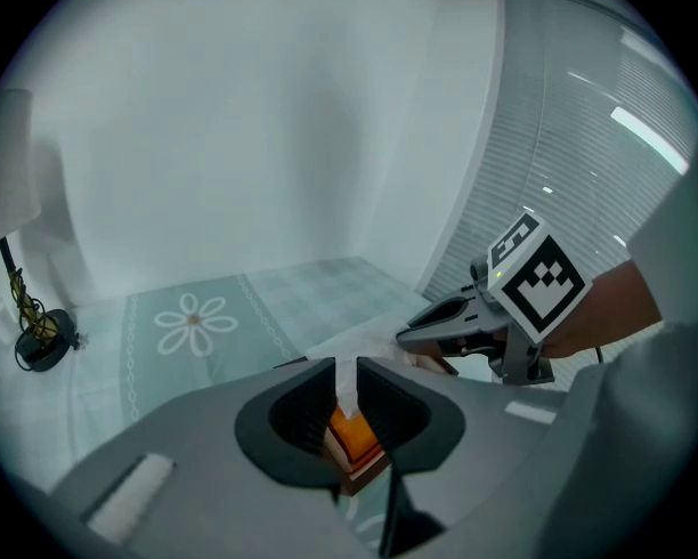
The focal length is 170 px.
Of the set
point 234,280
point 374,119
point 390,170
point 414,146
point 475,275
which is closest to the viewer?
point 475,275

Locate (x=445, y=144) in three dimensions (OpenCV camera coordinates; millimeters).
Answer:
(318, -450, 438)

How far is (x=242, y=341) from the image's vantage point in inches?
9.86

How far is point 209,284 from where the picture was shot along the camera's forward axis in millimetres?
328

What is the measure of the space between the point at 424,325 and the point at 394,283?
449 mm

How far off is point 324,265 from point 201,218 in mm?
380

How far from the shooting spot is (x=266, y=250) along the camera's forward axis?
0.43m

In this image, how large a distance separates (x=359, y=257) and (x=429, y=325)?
0.59 metres

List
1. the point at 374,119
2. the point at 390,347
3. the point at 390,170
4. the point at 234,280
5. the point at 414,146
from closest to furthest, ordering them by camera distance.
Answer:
the point at 390,347
the point at 234,280
the point at 374,119
the point at 414,146
the point at 390,170

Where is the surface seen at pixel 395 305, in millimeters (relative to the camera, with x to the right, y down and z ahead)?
(136, 76, 493)

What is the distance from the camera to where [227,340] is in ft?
0.79

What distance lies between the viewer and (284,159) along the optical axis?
334 millimetres

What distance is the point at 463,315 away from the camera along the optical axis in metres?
0.15

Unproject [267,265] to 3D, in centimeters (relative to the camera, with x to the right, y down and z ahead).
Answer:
(-22.5, -3.9, 44.9)

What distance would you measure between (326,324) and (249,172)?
14.19 inches

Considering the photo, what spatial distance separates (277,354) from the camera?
0.26m

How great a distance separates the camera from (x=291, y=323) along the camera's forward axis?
1.054ft

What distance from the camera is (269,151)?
30.2 cm

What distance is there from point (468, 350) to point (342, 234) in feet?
1.78

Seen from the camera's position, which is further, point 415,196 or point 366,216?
point 366,216

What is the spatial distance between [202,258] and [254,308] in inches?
6.67

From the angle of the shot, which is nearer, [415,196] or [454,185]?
[454,185]

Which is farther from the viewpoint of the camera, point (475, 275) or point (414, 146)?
point (414, 146)
